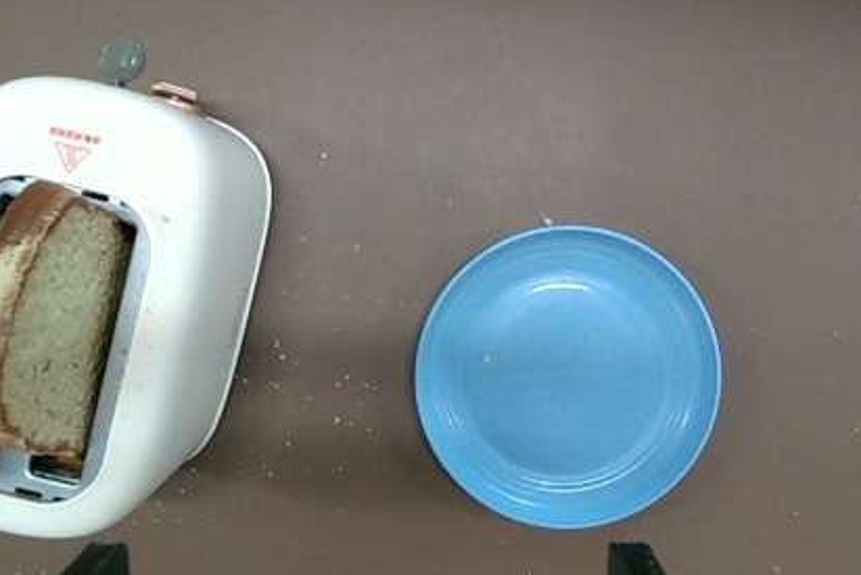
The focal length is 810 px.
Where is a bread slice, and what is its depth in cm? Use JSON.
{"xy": [32, 339], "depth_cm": 31.7}
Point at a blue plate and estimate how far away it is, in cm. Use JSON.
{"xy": [567, 358], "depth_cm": 54.1}
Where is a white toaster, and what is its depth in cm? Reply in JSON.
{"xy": [172, 170], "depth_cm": 38.0}
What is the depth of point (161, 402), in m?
0.39
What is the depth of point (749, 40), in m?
0.54
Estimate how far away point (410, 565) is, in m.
0.55
